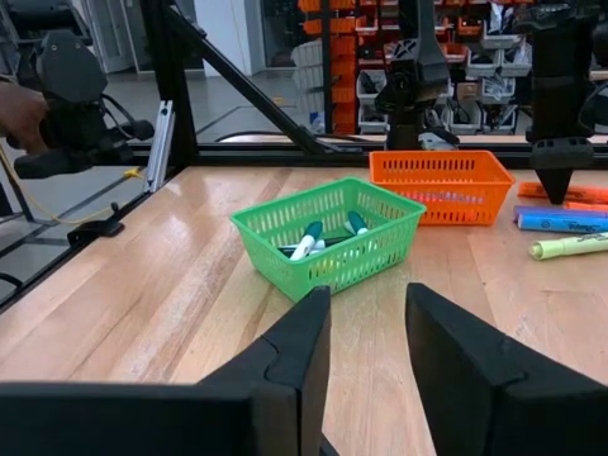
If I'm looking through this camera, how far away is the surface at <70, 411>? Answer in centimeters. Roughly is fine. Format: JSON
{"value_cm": 4}
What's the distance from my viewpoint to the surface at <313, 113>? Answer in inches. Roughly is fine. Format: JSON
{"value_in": 106}
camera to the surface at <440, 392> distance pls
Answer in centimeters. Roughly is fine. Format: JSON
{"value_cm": 8}
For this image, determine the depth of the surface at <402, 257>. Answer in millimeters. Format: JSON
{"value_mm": 390}
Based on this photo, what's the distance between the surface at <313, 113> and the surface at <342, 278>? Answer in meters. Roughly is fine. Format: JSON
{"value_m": 2.48}
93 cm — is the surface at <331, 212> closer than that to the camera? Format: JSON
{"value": true}
